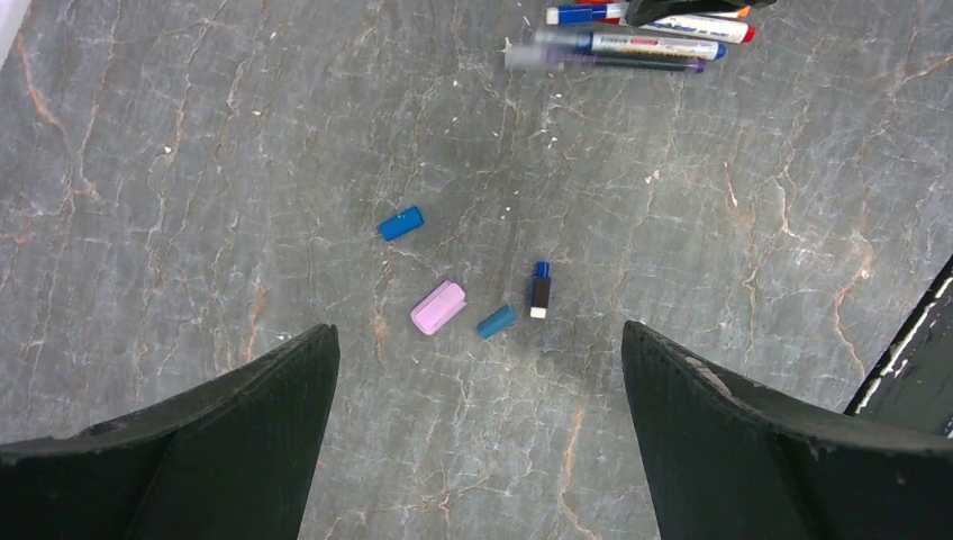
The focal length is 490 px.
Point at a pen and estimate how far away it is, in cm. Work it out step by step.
Pixel: (524, 56)
Endpoints: (504, 55), (703, 66)
Size in pixels = sqrt((703 - 504)^2 + (66 - 55)^2) = 199 px
Real size: about 14.2 cm
Depth = focal length * real size / size in pixels = 490 * 14.2 / 199 = 35.0 cm
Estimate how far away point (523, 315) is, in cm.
36.9
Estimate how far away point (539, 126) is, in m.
0.356
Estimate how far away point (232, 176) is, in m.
0.377
